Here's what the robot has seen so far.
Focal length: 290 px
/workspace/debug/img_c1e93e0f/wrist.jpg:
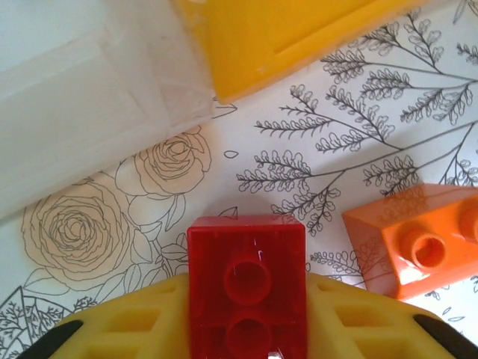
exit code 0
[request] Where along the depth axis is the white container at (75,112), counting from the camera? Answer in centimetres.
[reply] 6.2
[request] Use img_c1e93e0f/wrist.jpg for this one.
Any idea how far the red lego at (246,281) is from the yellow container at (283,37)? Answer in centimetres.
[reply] 6.1
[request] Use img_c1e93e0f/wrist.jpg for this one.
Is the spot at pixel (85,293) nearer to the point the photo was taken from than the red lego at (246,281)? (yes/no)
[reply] no
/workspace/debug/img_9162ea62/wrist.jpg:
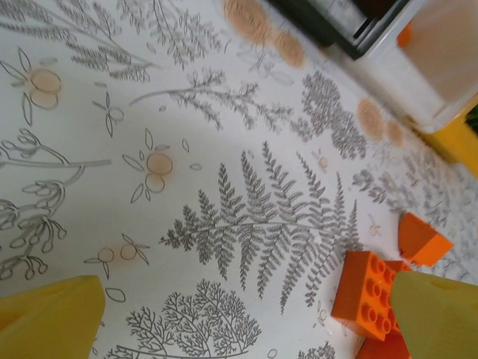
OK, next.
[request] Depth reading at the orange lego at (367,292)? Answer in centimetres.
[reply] 18.5
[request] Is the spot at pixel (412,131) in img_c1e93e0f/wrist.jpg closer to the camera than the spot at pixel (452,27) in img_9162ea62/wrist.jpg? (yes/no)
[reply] yes
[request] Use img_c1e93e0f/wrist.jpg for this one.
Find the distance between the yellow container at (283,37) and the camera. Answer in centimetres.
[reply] 6.4
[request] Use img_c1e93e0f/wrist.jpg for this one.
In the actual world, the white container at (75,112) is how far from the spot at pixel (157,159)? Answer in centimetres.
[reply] 4.0
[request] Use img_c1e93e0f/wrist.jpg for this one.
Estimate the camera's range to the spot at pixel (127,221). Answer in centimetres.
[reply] 10.1
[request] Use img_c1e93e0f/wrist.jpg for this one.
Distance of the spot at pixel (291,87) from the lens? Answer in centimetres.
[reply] 10.0
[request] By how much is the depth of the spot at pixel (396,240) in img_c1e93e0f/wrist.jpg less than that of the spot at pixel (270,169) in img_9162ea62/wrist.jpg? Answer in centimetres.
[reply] 11.3
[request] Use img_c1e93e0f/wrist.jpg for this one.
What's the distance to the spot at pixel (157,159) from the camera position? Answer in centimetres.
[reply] 10.1
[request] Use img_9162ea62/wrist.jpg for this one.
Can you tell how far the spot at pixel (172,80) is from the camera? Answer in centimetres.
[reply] 15.7
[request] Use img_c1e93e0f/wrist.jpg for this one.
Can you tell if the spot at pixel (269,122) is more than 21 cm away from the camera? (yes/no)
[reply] no
